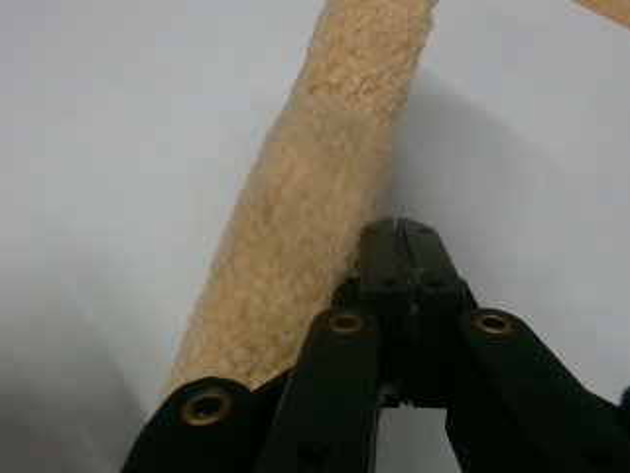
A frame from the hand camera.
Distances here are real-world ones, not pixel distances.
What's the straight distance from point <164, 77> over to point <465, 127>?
19.5 cm

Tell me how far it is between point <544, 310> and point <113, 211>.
22.9 cm

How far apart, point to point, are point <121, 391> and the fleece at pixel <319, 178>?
14.6 cm

